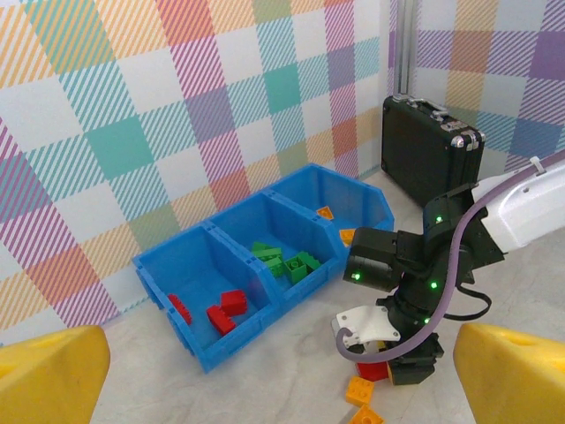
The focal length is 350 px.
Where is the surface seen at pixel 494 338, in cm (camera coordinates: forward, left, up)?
(7.8, -5.0, -2.9)

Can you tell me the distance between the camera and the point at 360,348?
0.433 meters

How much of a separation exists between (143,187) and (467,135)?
23.39 inches

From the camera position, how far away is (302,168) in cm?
81.6

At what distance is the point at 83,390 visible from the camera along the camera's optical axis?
8.2cm

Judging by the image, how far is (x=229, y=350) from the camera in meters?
0.533

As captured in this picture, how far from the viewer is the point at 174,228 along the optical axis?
70.4 centimetres

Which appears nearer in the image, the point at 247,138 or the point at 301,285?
the point at 301,285

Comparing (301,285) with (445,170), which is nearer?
(301,285)

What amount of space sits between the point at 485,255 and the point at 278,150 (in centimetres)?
53.0

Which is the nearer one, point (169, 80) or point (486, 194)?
point (486, 194)

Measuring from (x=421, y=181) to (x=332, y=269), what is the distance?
0.307 metres

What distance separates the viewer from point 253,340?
0.584 m

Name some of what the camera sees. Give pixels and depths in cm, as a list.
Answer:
- bin (239,340): 54.0 cm

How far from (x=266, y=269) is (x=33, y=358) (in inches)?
19.57

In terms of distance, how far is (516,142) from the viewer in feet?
2.604

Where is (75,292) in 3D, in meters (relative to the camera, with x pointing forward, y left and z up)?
(0.629, 0.370, -0.146)

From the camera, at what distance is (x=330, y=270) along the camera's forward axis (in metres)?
0.629
